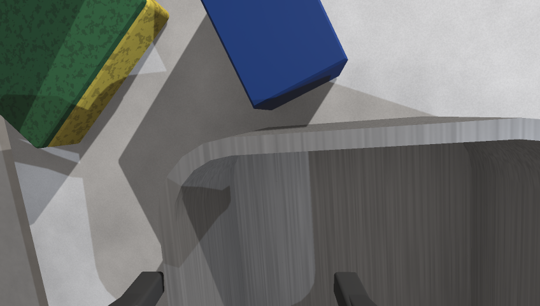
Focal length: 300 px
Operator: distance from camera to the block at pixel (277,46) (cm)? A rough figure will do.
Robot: 12 cm
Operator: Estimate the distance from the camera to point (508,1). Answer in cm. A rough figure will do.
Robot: 15 cm
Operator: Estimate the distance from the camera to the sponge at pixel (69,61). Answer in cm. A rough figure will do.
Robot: 16 cm
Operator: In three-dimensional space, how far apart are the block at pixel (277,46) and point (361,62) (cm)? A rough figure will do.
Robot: 7 cm
